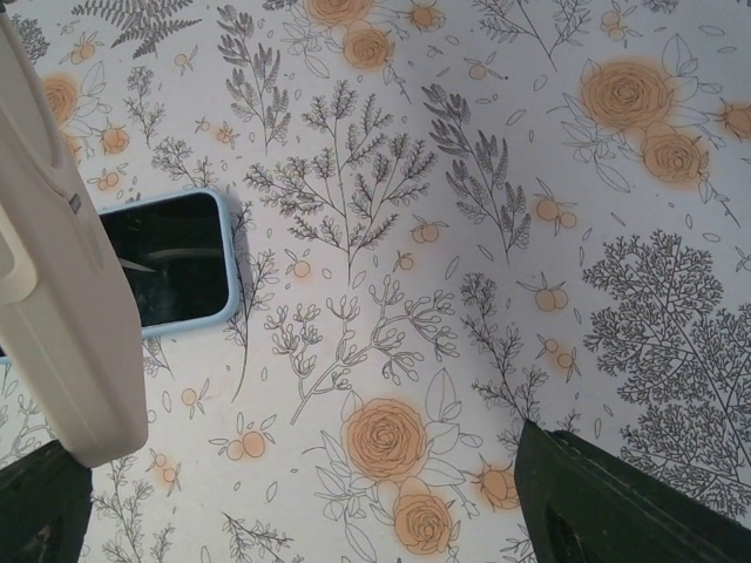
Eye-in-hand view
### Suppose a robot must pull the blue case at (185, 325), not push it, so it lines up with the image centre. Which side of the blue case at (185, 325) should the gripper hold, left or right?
right

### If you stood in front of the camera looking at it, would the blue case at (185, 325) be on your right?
yes

